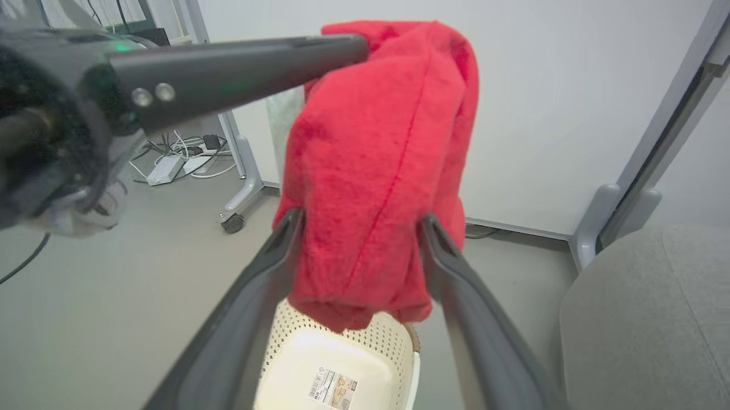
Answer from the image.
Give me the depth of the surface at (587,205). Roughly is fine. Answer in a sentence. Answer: Looking through the camera, the surface at (587,205) is about 621mm away.
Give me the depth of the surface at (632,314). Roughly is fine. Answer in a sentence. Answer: Looking through the camera, the surface at (632,314) is about 308mm away.
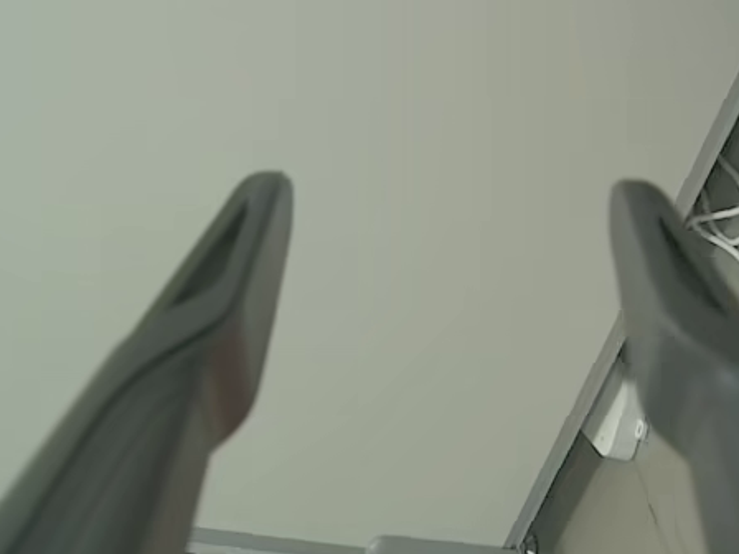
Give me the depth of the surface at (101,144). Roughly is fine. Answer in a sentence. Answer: Looking through the camera, the surface at (101,144) is about 708mm away.
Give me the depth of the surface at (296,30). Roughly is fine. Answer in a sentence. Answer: Looking through the camera, the surface at (296,30) is about 659mm away.
